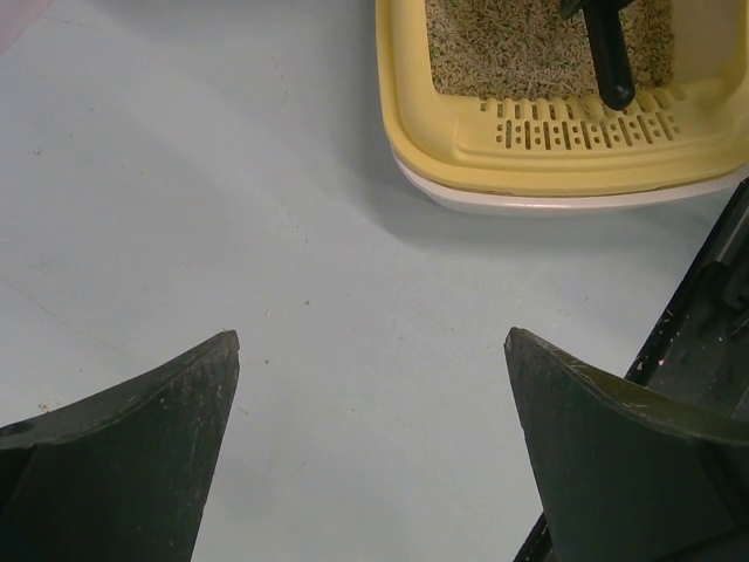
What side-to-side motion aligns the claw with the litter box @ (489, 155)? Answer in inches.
3.0 inches right

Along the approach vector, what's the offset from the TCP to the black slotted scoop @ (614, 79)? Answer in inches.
7.9 inches

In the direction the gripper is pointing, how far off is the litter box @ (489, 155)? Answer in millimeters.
181 millimeters

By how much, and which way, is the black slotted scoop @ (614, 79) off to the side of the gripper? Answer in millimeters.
153 millimeters right

